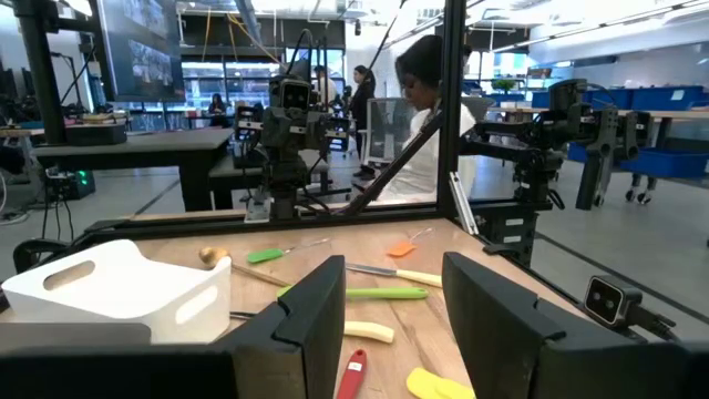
point column 17, row 155 observed depth:
387.5 cm
nearer item, point column 249, row 222 vs point column 378, row 24:
point column 249, row 222
point column 1, row 164 distance from viewpoint:
373.0 cm
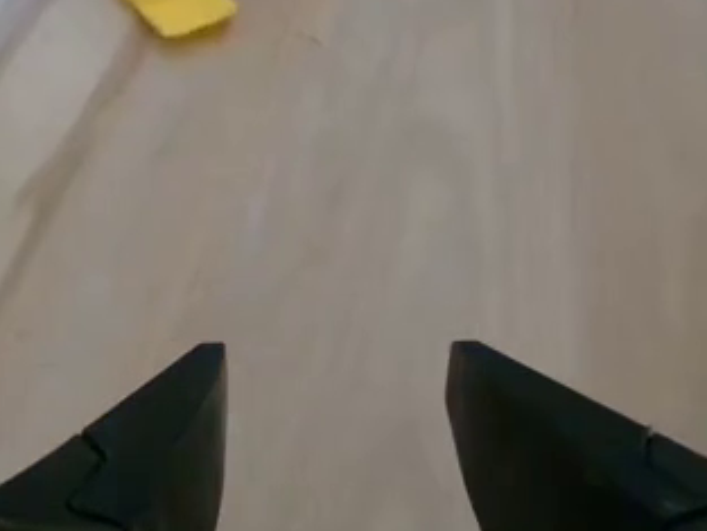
point column 583, row 109 observed depth:
22.2 cm
nearer item, point column 437, row 495 vs point column 303, row 231:
point column 437, row 495
point column 419, row 364 distance from viewpoint:
16.9 cm
